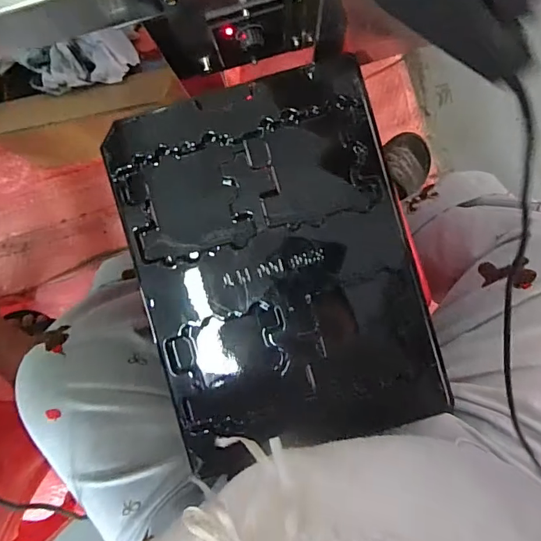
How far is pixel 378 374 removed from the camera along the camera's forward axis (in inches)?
14.67

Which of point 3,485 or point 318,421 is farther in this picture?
point 3,485

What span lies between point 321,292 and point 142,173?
6.76 inches

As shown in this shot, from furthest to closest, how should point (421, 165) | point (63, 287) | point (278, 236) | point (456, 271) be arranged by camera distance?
point (63, 287), point (421, 165), point (456, 271), point (278, 236)

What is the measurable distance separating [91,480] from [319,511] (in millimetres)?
326

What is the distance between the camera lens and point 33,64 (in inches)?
26.46

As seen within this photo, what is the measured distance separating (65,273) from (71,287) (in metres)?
0.035

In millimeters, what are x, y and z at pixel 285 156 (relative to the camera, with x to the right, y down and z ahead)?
(18, -135, 546)

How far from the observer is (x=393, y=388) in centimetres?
37.1

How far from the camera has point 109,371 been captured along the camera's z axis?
50.9cm

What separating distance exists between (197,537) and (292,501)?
0.158 feet

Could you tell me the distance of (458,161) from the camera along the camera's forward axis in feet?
3.539

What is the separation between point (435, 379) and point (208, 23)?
1.062 ft

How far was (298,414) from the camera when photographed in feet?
1.234

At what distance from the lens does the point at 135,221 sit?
37.3 cm

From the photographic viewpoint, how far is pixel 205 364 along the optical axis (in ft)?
1.239

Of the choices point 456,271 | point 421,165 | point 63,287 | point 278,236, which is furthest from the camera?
point 63,287

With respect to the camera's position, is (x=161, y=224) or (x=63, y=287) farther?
(x=63, y=287)

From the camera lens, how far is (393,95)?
101.1 cm

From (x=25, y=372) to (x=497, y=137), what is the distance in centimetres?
95.6

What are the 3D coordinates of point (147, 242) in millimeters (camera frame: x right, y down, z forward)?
(-99, -23, 377)

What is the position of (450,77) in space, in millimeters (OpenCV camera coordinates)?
(399, -428, 1005)
